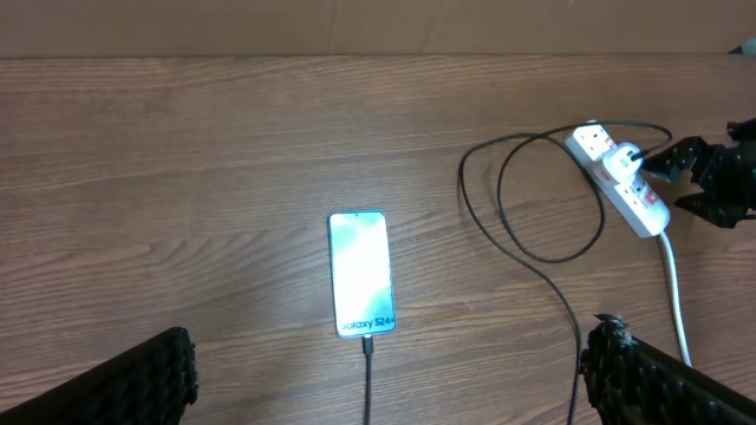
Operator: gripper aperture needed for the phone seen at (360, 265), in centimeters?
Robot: 7.5 centimeters
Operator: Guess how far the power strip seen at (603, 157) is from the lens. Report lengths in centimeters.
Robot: 57.8 centimeters
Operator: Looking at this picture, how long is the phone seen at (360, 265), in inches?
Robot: 6.2 inches
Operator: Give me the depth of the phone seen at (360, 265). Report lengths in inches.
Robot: 19.6 inches
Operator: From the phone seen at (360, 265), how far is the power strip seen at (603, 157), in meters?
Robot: 0.401 meters
